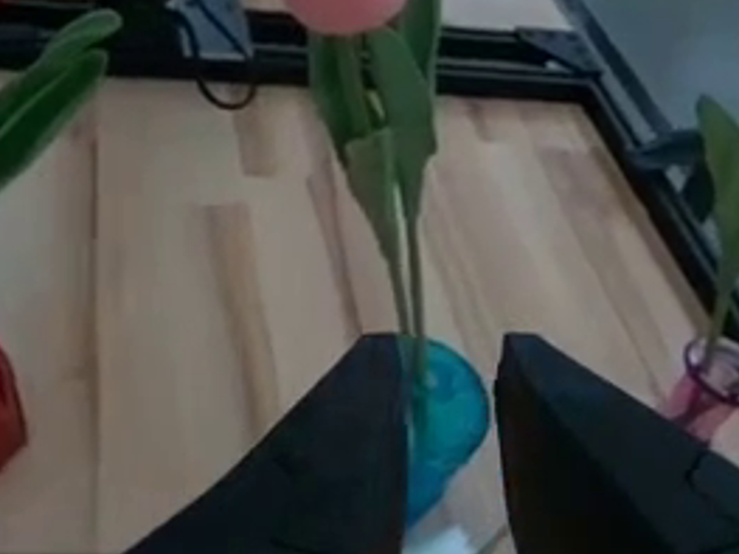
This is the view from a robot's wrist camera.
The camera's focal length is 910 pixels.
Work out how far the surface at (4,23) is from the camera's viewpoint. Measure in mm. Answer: 618 millimeters
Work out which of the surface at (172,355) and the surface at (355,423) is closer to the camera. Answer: the surface at (355,423)
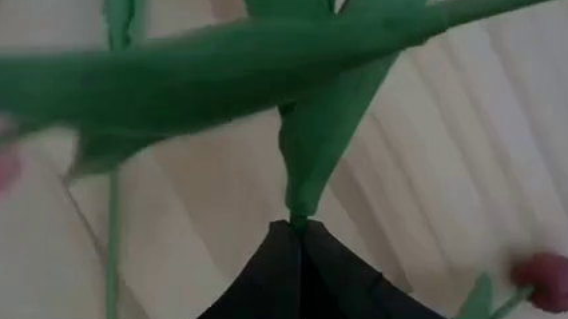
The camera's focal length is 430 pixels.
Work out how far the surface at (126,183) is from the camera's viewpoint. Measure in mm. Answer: 219 millimeters
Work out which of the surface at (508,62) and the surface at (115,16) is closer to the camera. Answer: the surface at (115,16)
